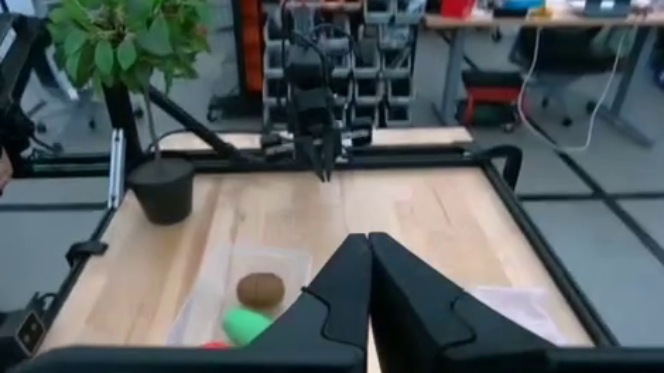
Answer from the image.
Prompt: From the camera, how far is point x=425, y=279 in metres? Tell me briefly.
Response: Point x=425, y=279 appears at a camera distance of 0.08 metres.

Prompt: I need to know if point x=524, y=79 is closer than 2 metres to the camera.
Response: nope

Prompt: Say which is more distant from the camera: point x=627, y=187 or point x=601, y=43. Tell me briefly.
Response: Between point x=601, y=43 and point x=627, y=187, the one that lies farther from the camera is point x=601, y=43.

